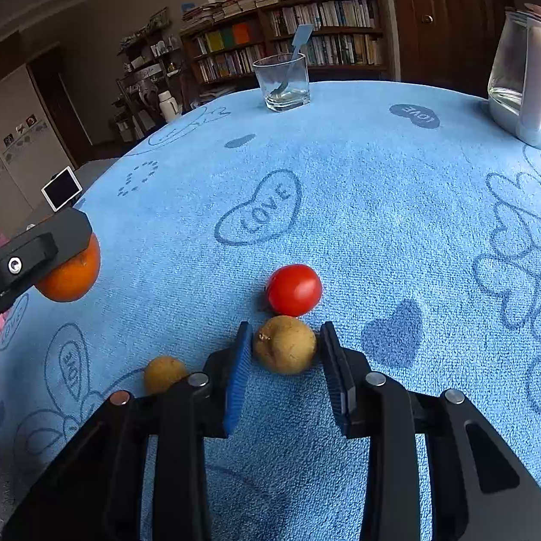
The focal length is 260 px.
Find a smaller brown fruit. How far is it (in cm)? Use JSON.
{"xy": [163, 372], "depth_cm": 10.7}
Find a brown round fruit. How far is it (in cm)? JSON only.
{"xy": [285, 344], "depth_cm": 10.5}
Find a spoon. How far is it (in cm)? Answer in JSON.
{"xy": [283, 88], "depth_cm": 30.8}
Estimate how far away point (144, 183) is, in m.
0.259
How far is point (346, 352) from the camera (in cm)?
9.6
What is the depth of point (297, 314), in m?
0.126
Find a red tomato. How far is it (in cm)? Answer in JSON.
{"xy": [294, 290], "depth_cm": 12.4}
